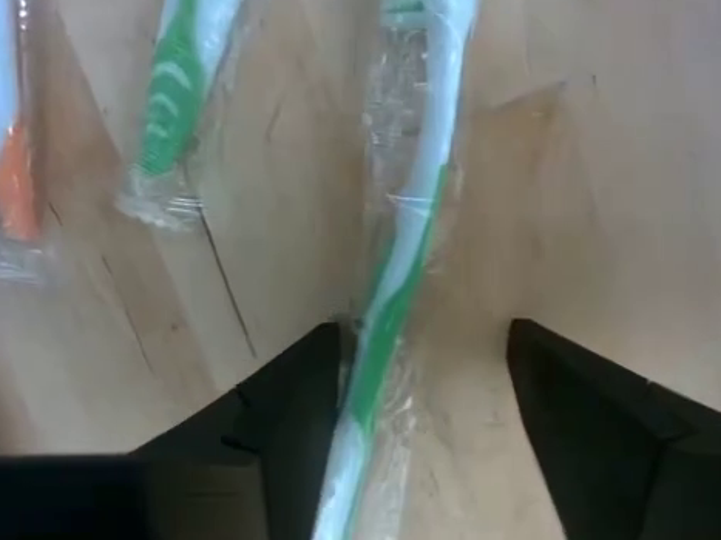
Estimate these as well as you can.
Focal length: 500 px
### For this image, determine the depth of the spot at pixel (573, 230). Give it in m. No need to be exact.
0.09 metres

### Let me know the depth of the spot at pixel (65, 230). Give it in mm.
94 millimetres

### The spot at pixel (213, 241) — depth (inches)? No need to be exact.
4 inches

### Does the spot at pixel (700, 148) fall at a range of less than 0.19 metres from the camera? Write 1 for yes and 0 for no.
1

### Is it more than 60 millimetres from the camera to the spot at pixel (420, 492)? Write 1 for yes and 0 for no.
1

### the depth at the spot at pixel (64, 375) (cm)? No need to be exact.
10 centimetres

